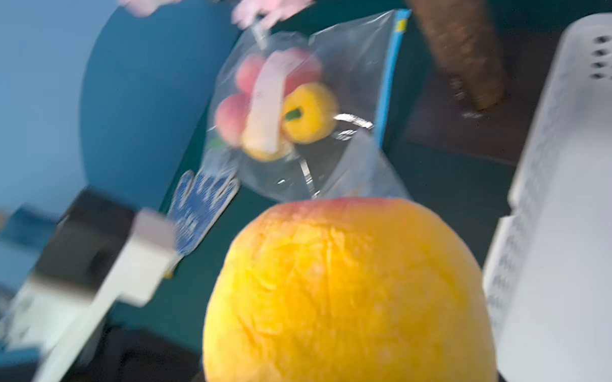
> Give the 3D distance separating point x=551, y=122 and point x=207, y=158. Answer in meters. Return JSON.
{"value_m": 0.542}
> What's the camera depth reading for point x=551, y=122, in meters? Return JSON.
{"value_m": 0.269}
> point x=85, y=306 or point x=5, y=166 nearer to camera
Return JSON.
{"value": "point x=85, y=306"}
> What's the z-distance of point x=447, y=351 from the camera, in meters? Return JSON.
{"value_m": 0.063}
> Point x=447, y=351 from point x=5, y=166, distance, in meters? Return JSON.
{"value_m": 0.732}
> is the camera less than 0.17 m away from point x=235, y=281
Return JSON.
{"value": true}
